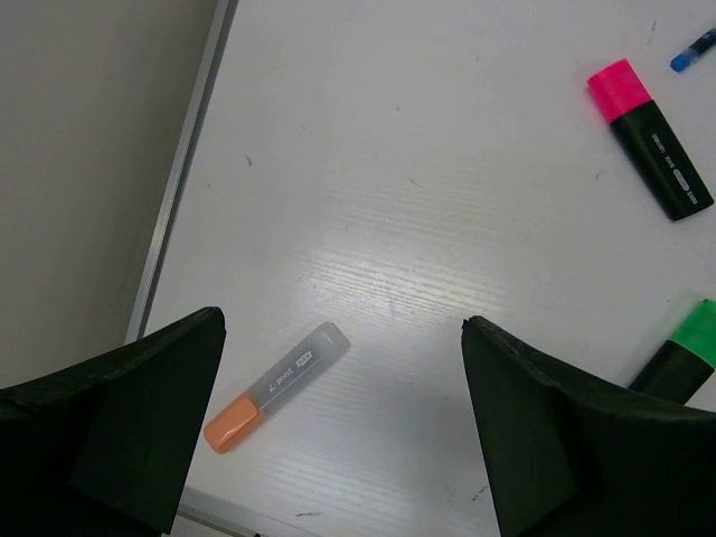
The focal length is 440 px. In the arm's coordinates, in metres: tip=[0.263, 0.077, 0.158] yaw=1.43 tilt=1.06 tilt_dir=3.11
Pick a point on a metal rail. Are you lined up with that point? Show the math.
Metal rail: at (178, 189)
Going straight down, the gripper lands at: (391, 335)
Offset right in the picture ≈ -0.170 m
Offset up in the picture ≈ 0.113 m
Picture right, in the arm's axes = (cos(yaw), sin(yaw)) = (cos(1.43), sin(1.43)) = (0.140, 0.990)
Picture up, in the arm's axes = (-sin(yaw), cos(yaw)) = (-0.990, 0.140)
Move = offset right × picture right + offset up × picture up = -0.170 × (0.140, 0.990) + 0.113 × (-0.990, 0.140) = (-0.136, -0.152) m
Goal = tip + move = (0.263, 0.077) + (-0.136, -0.152) = (0.127, -0.075) m
Length of the move = √((-0.136)² + (-0.152)²) = 0.204 m
Lined up (within 0.02 m)? 0.204 ≥ 0.02, so no
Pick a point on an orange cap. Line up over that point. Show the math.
Orange cap: at (233, 424)
Going straight down, the gripper lands at: (391, 335)
Offset right in the picture ≈ -0.105 m
Offset up in the picture ≈ -0.059 m
Picture right, in the arm's axes = (cos(yaw), sin(yaw)) = (cos(1.43), sin(1.43)) = (0.140, 0.990)
Picture up, in the arm's axes = (-sin(yaw), cos(yaw)) = (-0.990, 0.140)
Move = offset right × picture right + offset up × picture up = -0.105 × (0.140, 0.990) + (-0.059) × (-0.990, 0.140) = (0.044, -0.112) m
Goal = tip + move = (0.263, 0.077) + (0.044, -0.112) = (0.307, -0.035) m
Length of the move = √(0.044² + (-0.112)²) = 0.120 m
Lined up to begin with (within 0.02 m)? 0.120 ≥ 0.02, so no
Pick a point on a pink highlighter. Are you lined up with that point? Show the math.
Pink highlighter: at (649, 140)
Going straight down, the gripper lands at: (391, 335)
Offset right in the picture ≈ 0.159 m
Offset up in the picture ≈ 0.116 m
Picture right, in the arm's axes = (cos(yaw), sin(yaw)) = (cos(1.43), sin(1.43)) = (0.140, 0.990)
Picture up, in the arm's axes = (-sin(yaw), cos(yaw)) = (-0.990, 0.140)
Move = offset right × picture right + offset up × picture up = 0.159 × (0.140, 0.990) + 0.116 × (-0.990, 0.140) = (-0.093, 0.174) m
Goal = tip + move = (0.263, 0.077) + (-0.093, 0.174) = (0.170, 0.251) m
Length of the move = √((-0.093)² + 0.174²) = 0.197 m
Lined up (within 0.02 m)? 0.197 ≥ 0.02, so no
